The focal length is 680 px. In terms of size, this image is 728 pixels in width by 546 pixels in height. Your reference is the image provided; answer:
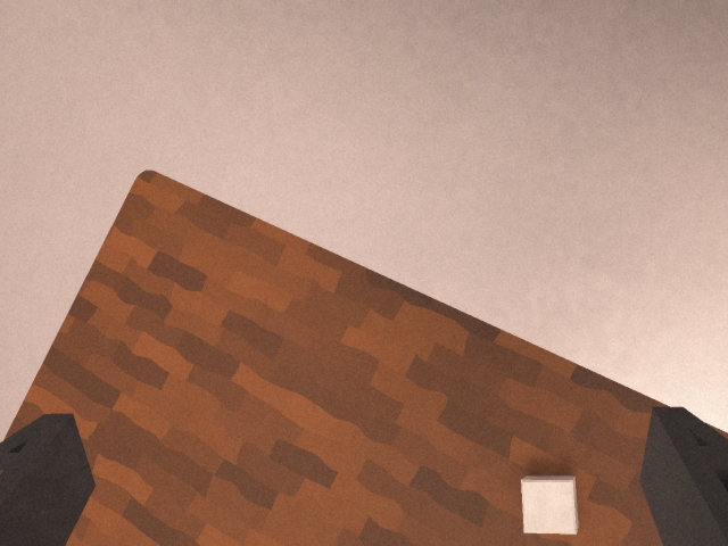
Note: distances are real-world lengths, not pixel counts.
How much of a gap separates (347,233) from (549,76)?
14.5 centimetres

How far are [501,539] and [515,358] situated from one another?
0.090m

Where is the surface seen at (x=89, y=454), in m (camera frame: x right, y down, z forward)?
(-0.168, 0.112, 0.426)

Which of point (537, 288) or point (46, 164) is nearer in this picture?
point (537, 288)

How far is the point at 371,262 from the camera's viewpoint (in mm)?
388

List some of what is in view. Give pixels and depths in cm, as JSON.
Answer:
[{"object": "block", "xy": [549, 504], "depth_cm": 30.8}]

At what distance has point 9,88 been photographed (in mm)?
514

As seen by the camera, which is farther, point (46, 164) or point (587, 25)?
point (46, 164)

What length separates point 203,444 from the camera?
0.401 m

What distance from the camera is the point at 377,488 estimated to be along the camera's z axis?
1.184ft

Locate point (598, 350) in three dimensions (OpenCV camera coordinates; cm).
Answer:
(11.9, 3.9, 33.6)

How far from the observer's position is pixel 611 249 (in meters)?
0.344

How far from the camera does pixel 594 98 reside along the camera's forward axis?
363mm

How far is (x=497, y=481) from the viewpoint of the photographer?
0.341 metres

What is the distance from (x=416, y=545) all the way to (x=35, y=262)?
0.315 metres

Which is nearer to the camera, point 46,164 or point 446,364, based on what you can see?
point 446,364

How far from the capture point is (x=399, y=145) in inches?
15.62

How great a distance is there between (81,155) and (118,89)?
0.172ft
